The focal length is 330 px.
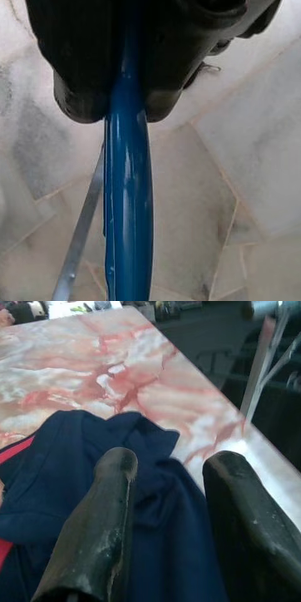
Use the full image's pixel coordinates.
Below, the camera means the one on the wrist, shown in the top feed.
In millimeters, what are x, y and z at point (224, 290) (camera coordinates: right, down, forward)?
(137, 261, 642)

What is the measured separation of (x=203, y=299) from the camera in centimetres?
64.4

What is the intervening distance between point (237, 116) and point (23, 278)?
0.52 metres

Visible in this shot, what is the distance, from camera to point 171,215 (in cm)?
63.1

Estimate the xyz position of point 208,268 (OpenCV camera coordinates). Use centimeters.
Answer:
(10.6, 22.0, 63.9)

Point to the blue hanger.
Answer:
(127, 215)

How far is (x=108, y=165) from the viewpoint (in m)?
0.08

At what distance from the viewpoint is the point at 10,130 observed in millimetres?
625

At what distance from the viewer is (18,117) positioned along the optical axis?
2.044 ft

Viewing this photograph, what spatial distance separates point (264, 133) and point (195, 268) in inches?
10.96

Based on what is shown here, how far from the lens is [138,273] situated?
0.08 metres

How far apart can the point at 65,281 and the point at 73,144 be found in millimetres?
294

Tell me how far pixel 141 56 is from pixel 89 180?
1.878 feet

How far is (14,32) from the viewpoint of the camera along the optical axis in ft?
2.00

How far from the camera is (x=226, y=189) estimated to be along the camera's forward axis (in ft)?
2.05

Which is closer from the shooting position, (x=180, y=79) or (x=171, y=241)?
(x=180, y=79)

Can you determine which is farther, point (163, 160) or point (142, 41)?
point (163, 160)

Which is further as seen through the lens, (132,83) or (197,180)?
(197,180)
